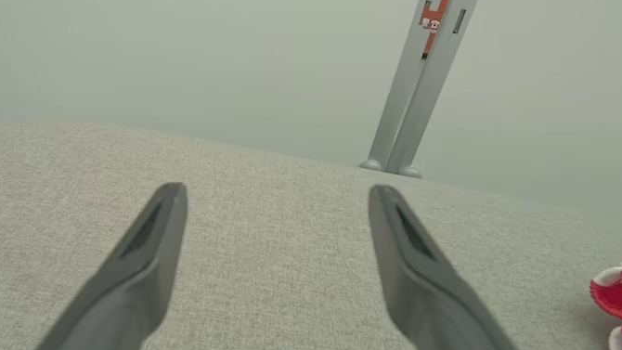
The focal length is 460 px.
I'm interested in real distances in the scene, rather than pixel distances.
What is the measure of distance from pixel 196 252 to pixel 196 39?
0.47 meters

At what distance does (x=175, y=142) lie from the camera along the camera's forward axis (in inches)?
16.61

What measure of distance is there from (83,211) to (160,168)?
0.269ft

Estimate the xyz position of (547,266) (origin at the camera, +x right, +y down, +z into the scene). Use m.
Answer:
(0.180, 0.070, 0.362)

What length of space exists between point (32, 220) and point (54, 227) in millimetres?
18

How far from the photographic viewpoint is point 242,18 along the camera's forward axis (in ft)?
2.17

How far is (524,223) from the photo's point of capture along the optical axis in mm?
426

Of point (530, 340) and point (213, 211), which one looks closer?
point (530, 340)

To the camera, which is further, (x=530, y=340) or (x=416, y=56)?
(x=416, y=56)

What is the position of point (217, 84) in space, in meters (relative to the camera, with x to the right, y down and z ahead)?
(-0.147, -0.145, 0.707)

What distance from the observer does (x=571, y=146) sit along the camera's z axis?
78.8 cm

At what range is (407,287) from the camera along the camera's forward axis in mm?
83

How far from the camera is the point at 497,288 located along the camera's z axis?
1.056 feet

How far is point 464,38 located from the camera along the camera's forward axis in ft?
2.27

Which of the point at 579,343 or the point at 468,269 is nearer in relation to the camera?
the point at 579,343

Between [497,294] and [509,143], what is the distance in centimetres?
52.5

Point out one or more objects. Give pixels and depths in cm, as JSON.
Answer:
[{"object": "metal post", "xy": [440, 22], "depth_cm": 68.2}]

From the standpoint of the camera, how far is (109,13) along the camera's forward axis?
2.112 ft
